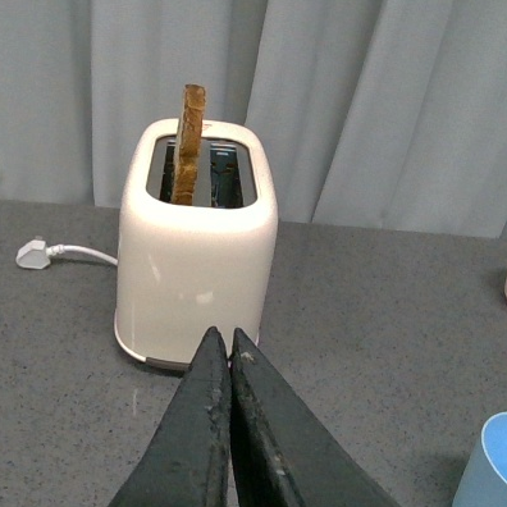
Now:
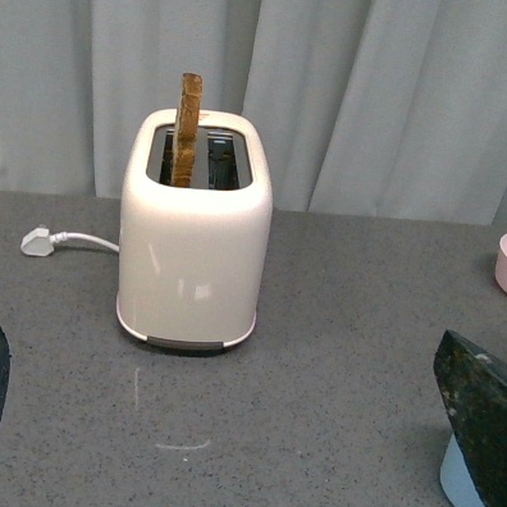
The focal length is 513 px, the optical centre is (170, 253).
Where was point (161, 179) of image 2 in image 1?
[162, 194]
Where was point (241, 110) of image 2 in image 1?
[244, 119]
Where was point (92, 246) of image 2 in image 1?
[90, 259]
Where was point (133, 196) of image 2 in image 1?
[133, 213]
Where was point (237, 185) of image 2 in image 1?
[241, 200]
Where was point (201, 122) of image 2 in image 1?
[204, 134]
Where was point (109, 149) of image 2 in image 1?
[108, 157]
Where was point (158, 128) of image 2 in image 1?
[158, 140]
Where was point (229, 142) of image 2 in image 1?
[233, 154]
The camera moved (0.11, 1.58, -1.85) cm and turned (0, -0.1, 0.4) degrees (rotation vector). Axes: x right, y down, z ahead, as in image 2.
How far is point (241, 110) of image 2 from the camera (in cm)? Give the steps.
In image 1: (244, 119)
Lens distortion: small
Without the rotation = (244, 119) rotated by (0, 0.1, -0.4) degrees = (244, 118)
Shift in y = 118 - 110 = 8 px, too small to triangulate
Depth by eye ≈ 67.1 cm
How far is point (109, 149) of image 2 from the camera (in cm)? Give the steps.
In image 1: (108, 157)
Lens distortion: small
Without the rotation = (108, 157) rotated by (0, 0.1, -0.4) degrees = (108, 157)
Shift in y = 157 - 149 = 8 px, too small to triangulate
Depth by eye ≈ 69.6 cm
